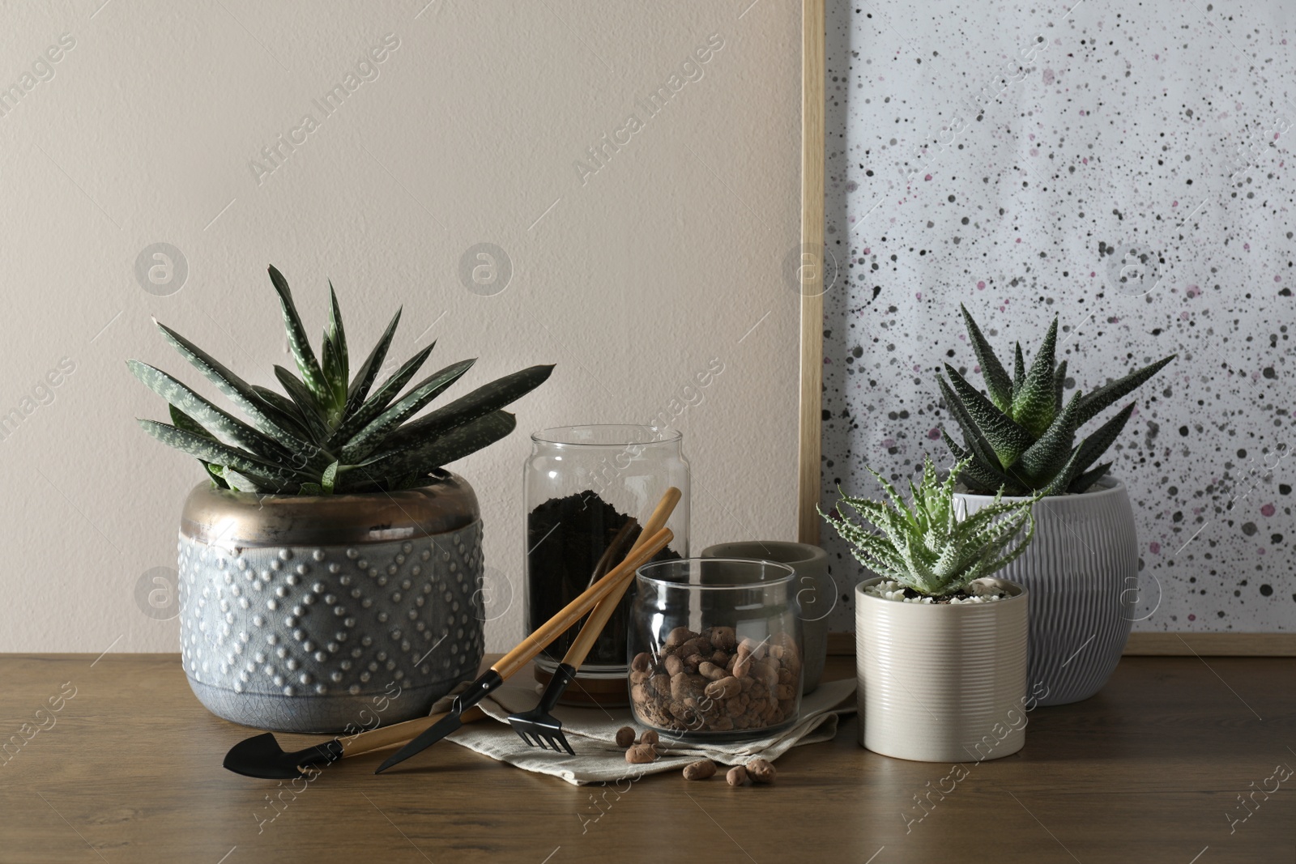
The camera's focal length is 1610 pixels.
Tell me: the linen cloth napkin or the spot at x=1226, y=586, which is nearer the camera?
linen cloth napkin
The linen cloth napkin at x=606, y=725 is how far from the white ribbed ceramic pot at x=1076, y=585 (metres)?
0.300
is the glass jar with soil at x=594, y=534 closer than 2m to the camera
Yes.
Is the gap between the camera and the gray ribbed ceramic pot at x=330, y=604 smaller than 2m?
Yes.
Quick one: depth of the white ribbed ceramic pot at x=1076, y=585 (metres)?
0.988
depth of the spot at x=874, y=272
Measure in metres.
1.131
